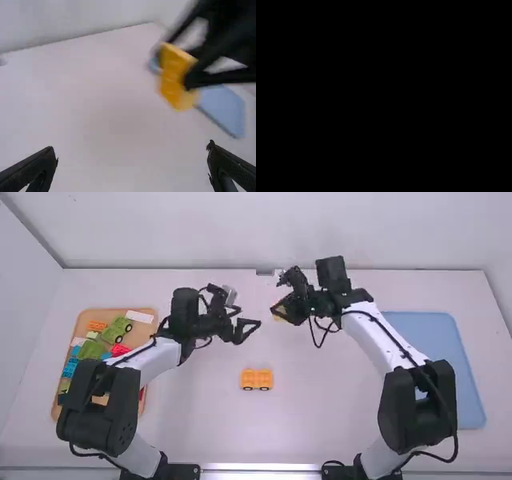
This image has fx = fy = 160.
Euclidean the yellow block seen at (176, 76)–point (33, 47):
41.9 centimeters
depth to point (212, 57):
9.6 centimeters
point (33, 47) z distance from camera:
39.7 centimeters
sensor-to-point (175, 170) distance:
32.1 centimeters
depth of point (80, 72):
39.3 centimeters
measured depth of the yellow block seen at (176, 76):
11.0 centimeters
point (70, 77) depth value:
36.8 centimeters
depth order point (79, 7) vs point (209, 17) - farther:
Point (79, 7)
